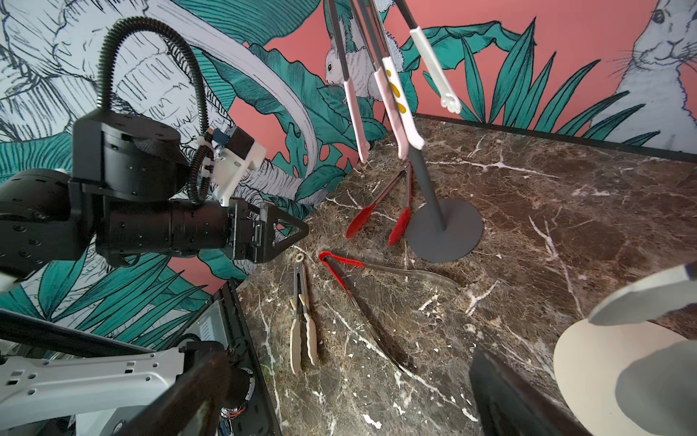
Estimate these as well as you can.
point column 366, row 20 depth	24.1 centimeters.
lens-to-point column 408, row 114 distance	24.8 centimeters.
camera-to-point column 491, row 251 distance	41.2 centimeters.
